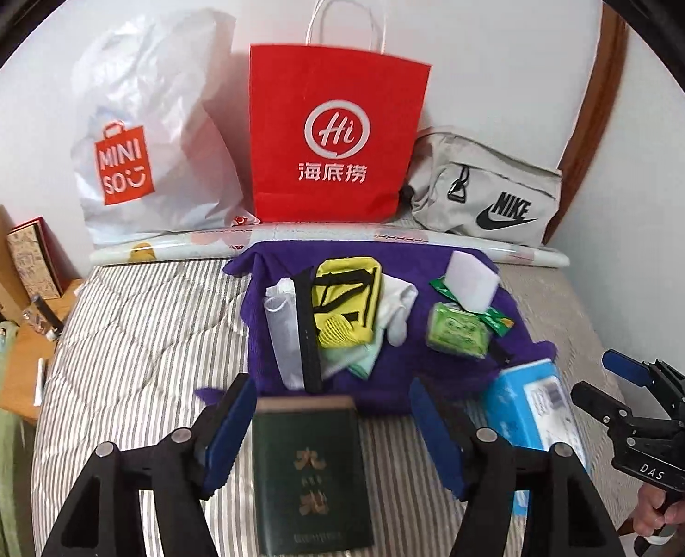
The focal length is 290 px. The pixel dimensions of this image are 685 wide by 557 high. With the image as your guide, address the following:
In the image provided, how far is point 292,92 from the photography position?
29.0 cm

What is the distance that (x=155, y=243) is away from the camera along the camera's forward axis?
12.63 inches

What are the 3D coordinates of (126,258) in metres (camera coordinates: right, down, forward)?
(-0.300, -0.036, 0.313)

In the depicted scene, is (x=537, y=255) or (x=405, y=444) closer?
(x=405, y=444)

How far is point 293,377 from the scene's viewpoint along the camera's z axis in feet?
0.79

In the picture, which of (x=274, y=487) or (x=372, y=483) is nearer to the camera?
(x=274, y=487)

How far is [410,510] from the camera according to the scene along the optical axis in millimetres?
187

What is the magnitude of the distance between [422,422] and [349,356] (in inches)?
6.93

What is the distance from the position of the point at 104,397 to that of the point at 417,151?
0.56 meters

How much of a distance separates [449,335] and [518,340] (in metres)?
0.11

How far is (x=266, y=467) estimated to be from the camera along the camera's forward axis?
0.507 ft

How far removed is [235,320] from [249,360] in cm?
8.0

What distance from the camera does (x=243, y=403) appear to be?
0.298ft

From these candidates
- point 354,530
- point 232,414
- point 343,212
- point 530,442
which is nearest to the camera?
point 232,414

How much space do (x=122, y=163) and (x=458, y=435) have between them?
1.274ft

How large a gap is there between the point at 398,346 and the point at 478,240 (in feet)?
0.81

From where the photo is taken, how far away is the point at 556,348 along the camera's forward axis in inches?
11.42

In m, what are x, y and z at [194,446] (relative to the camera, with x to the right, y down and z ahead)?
(-0.043, 0.048, 0.064)

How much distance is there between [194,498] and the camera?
0.05 metres

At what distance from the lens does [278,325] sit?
0.28m

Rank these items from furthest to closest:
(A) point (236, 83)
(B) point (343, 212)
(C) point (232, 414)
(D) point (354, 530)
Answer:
(B) point (343, 212)
(A) point (236, 83)
(D) point (354, 530)
(C) point (232, 414)

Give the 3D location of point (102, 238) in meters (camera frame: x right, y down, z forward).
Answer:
(-0.350, -0.070, 0.304)
